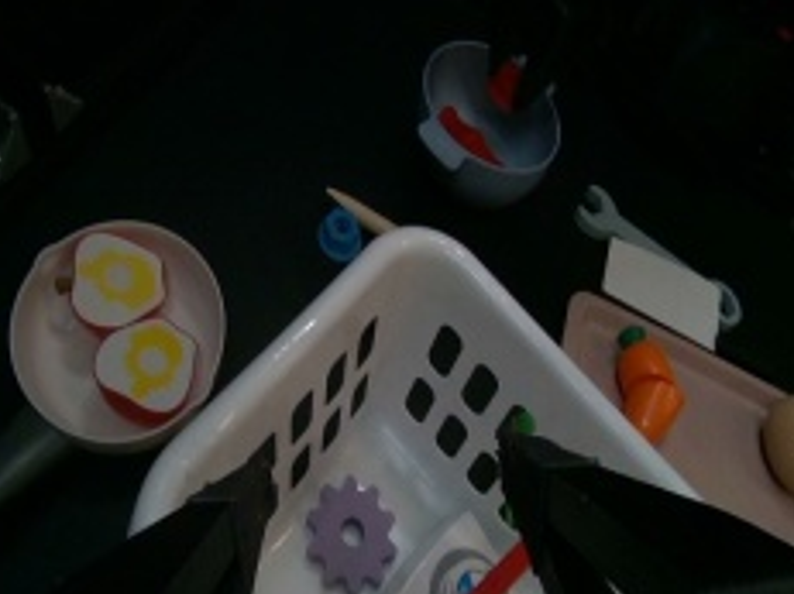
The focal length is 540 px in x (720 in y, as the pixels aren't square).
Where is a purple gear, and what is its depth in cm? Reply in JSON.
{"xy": [348, 509], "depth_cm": 30.5}
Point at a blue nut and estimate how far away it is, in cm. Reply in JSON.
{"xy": [338, 231], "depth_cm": 39.6}
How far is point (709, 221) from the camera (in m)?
0.490
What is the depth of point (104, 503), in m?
0.294
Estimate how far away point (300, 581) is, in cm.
29.3
